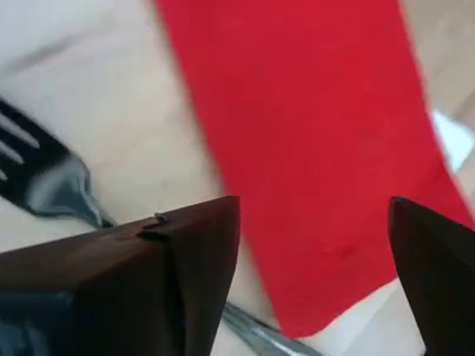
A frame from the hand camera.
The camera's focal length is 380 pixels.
wrist-cam vertical offset from the gripper axis to the red napkin near (278, 0): 5.9 cm up
lateral correction for the red napkin near (278, 0): 0.5 cm left
the red napkin near (278, 0) forward separation from the fingertips along the gripper's pointing direction: 8.6 cm
